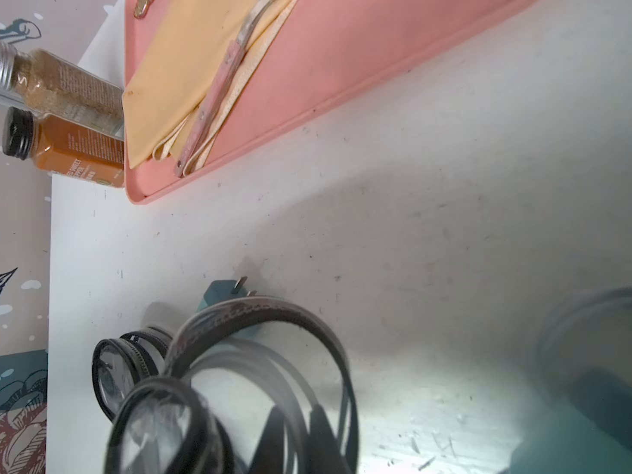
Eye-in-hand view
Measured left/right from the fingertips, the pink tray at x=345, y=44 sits 0.029 m to the right.
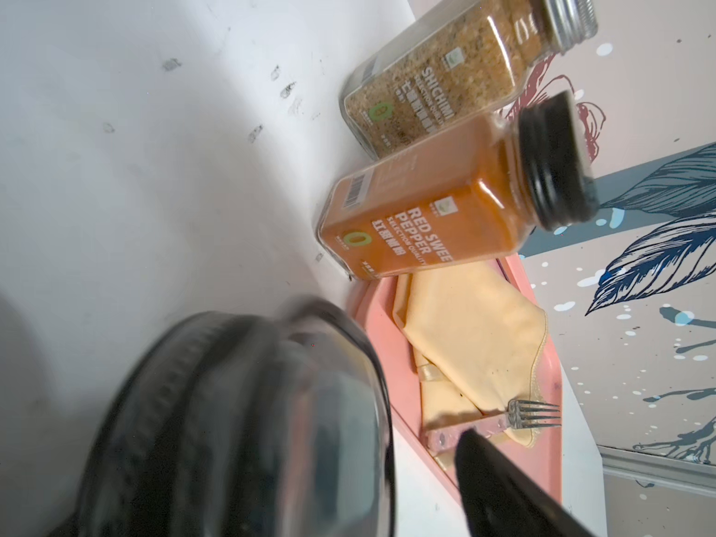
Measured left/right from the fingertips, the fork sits 0.210 m to the right.
